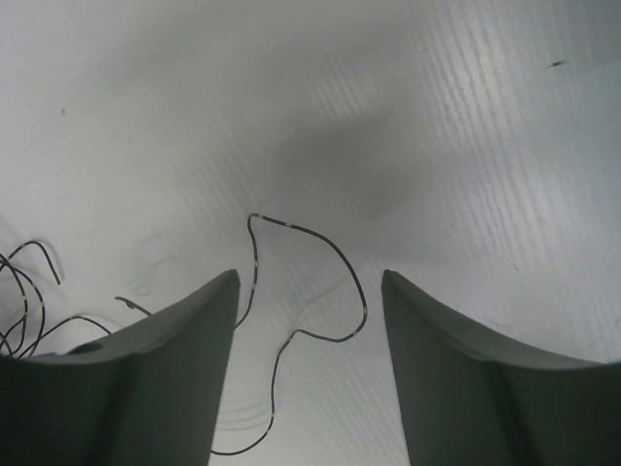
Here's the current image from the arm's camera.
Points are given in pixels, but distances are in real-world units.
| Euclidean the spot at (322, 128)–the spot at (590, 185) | 12 cm |
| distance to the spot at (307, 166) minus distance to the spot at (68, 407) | 13 cm |
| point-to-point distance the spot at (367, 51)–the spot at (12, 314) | 28 cm |
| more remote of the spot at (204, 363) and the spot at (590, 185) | the spot at (590, 185) |
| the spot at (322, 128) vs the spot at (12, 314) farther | the spot at (12, 314) |
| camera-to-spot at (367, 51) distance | 16 cm |
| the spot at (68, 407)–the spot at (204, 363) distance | 5 cm |
